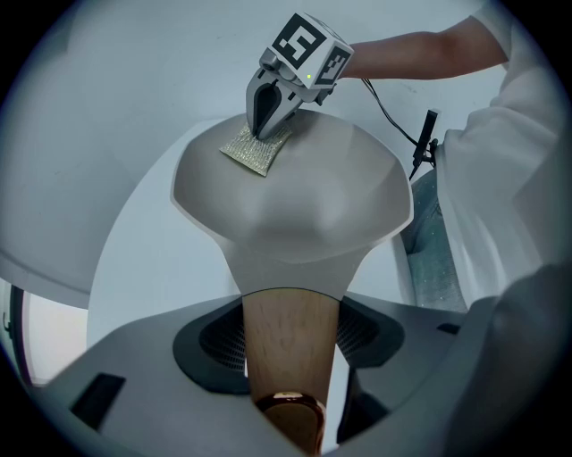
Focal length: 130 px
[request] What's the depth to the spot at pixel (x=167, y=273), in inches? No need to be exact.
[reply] 7 inches.
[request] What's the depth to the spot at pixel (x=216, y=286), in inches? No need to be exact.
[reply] 7 inches.
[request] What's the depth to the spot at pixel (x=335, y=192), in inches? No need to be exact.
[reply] 9 inches.
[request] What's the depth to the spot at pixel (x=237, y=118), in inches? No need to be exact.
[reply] 8 inches.
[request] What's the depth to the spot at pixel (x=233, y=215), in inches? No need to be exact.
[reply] 7 inches.
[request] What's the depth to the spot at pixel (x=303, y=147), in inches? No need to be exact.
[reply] 10 inches.
